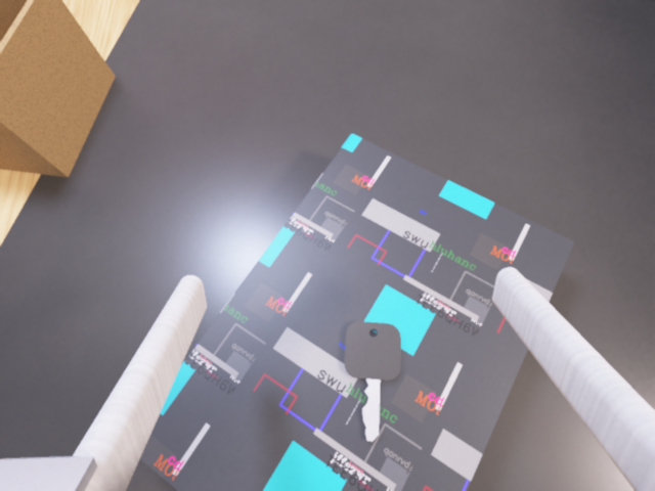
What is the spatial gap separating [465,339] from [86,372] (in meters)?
0.21

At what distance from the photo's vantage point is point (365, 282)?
20.3cm

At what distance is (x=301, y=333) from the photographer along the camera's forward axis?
0.636ft

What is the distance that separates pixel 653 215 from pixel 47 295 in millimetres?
394

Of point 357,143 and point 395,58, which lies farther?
point 395,58

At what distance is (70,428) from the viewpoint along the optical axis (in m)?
0.21

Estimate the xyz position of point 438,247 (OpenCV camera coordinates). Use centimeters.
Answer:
(6.1, 0.1, 20.9)

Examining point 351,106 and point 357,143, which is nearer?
point 357,143

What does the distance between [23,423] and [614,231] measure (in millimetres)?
374

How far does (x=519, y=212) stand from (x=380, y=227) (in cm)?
10.6

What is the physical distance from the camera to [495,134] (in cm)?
27.7

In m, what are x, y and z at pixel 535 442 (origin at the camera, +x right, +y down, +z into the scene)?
(0.111, 0.105, 0.203)

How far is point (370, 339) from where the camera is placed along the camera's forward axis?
18.9cm

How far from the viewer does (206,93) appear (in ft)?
0.99

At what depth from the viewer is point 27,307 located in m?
0.24

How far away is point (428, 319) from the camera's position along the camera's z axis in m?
0.19

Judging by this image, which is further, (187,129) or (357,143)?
(187,129)
